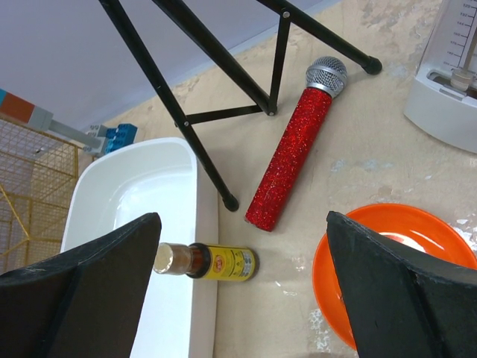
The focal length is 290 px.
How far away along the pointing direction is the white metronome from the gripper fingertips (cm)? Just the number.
14.2
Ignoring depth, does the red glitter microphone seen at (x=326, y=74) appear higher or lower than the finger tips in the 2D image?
higher
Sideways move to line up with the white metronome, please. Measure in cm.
right: 18.1
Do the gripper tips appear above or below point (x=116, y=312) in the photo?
above
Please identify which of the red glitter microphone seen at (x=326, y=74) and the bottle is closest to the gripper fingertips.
bottle
